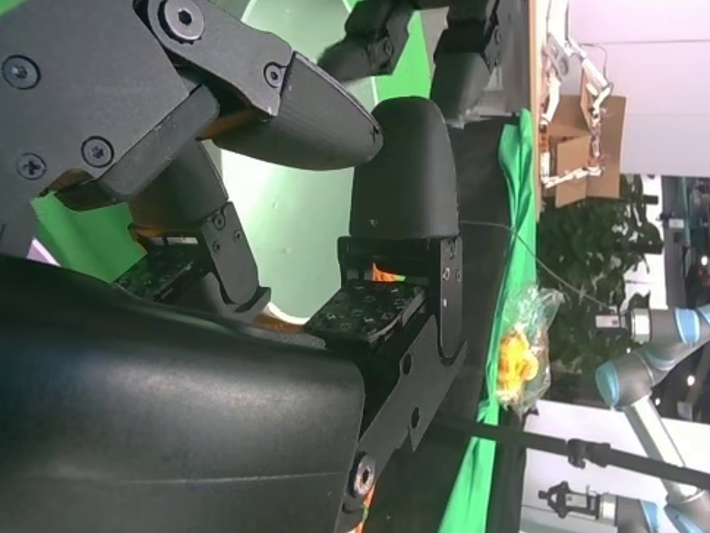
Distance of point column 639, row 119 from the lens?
7.9 feet

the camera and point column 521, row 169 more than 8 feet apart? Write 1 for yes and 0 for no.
0

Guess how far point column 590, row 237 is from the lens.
13.9 feet

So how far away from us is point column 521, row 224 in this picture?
4.0 feet

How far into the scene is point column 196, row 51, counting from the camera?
0.3 feet

